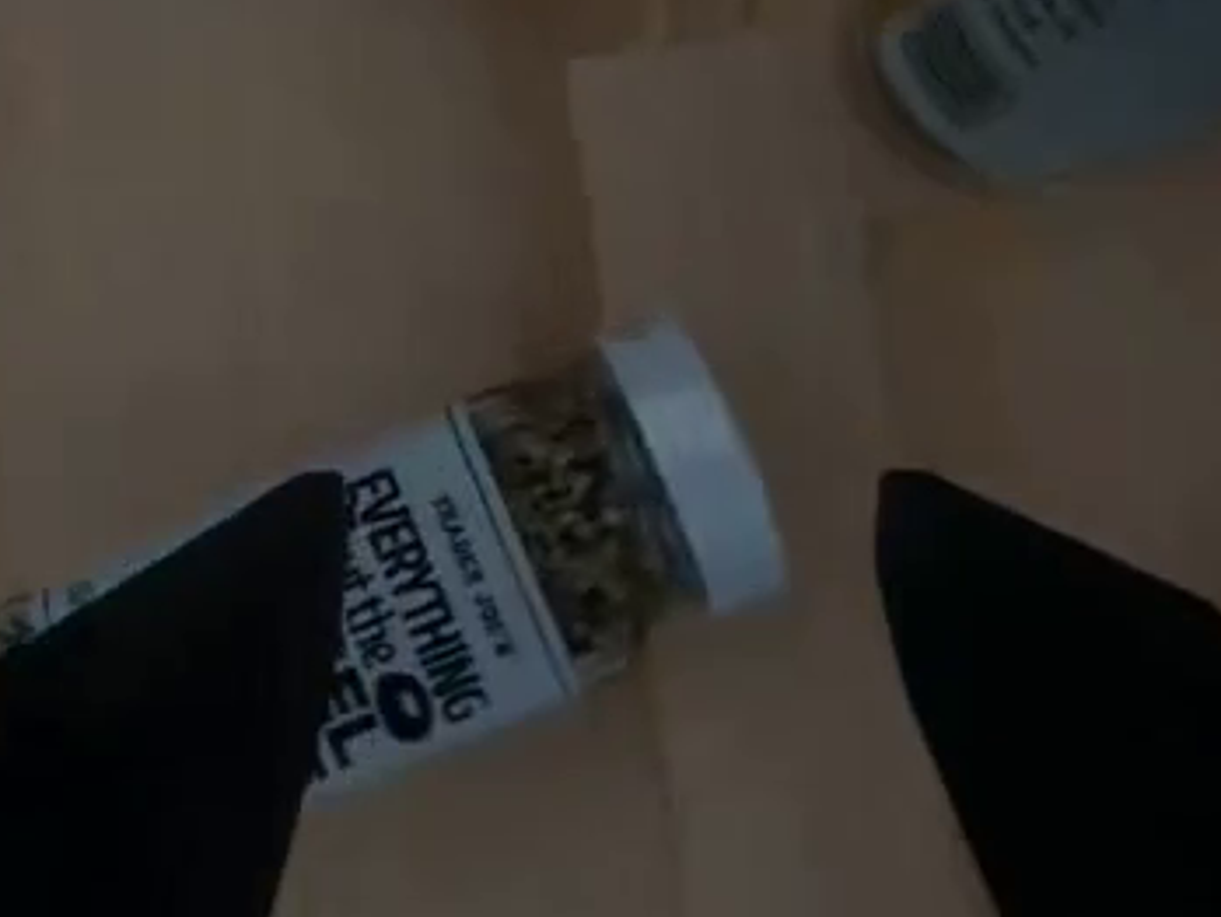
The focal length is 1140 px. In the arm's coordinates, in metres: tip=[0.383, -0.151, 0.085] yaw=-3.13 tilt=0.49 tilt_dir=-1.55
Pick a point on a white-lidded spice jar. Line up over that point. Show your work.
White-lidded spice jar: at (439, 582)
Where the gripper would land: (595, 518)
Offset right in the picture ≈ -0.021 m
Offset up in the picture ≈ -0.008 m
Picture right, in the arm's axes = (cos(yaw), sin(yaw)) = (cos(-3.13), sin(-3.13)) = (-1.000, -0.012)
Picture up, in the arm's axes = (-sin(yaw), cos(yaw)) = (0.012, -1.000)
Move = offset right × picture right + offset up × picture up = -0.021 × (-1.000, -0.012) + (-0.008) × (0.012, -1.000) = (0.021, 0.008) m
Target = tip + move = (0.383, -0.151) + (0.021, 0.008) = (0.404, -0.143) m
Distance to move = √(0.021² + 0.008²) = 0.022 m
Lined up to begin with (within 0.02 m)? 0.022 ≥ 0.02, so no
